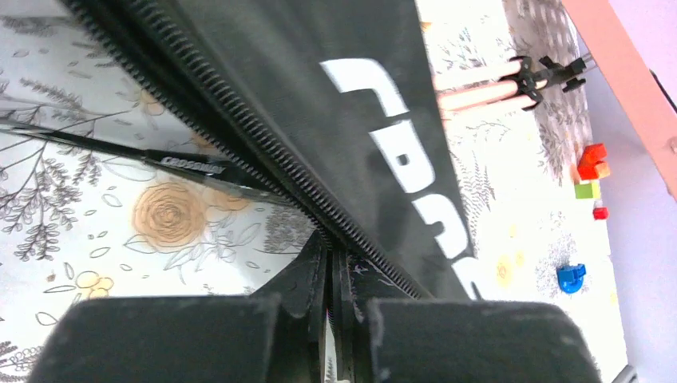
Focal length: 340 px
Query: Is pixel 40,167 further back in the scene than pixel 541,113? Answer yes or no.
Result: no
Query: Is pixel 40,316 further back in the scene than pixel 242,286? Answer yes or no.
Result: no
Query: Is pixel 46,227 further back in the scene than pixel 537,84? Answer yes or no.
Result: no
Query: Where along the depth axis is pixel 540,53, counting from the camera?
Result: 53.8 centimetres
